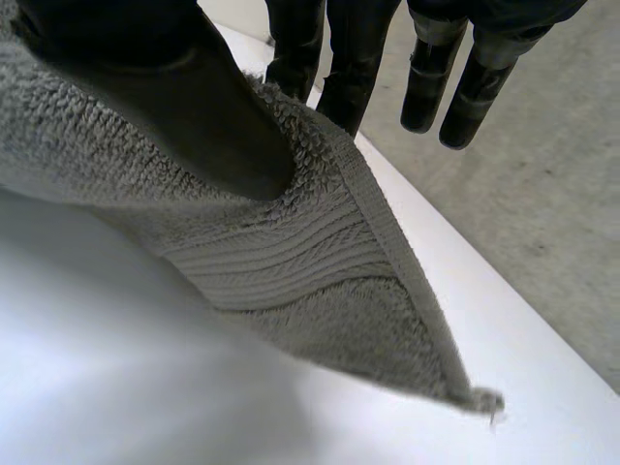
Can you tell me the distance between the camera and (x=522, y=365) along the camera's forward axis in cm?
49.5

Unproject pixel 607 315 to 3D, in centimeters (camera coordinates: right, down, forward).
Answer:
(43.8, 12.5, 55.0)

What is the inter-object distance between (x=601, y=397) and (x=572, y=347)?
0.078 m

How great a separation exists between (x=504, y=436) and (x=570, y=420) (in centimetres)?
12.5

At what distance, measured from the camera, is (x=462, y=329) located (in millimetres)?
488

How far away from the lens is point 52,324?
0.852ft

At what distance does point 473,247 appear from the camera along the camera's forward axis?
0.664m

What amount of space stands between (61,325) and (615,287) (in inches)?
26.55

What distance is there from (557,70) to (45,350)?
2.359ft

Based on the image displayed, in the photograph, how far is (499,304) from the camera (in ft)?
1.856

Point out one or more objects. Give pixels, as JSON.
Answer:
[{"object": "towel", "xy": [319, 282]}]

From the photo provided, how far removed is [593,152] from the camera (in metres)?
0.551

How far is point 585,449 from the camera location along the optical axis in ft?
1.449

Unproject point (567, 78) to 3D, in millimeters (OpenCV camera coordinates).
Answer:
(391, -226, 567)

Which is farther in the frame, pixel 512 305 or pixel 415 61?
pixel 512 305

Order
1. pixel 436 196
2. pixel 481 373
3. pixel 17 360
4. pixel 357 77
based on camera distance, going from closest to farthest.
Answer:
1. pixel 357 77
2. pixel 17 360
3. pixel 481 373
4. pixel 436 196

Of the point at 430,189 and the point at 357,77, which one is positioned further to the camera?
the point at 430,189

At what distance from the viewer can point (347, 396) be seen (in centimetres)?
34.8
